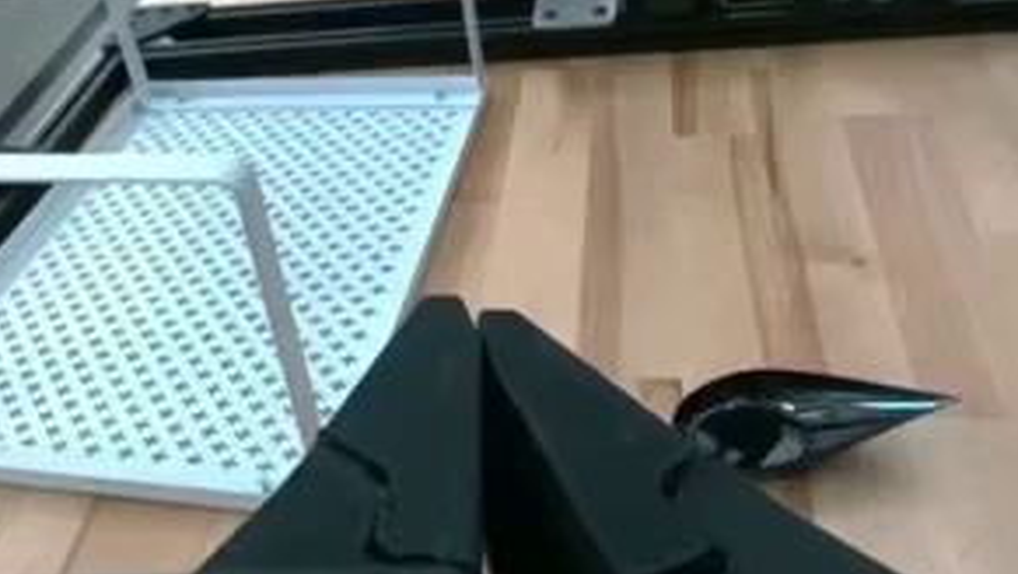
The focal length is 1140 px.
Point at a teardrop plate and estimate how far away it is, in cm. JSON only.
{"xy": [816, 418], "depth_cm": 40.4}
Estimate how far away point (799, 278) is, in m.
0.497
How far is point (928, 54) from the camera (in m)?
0.632
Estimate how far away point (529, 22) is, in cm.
71.8
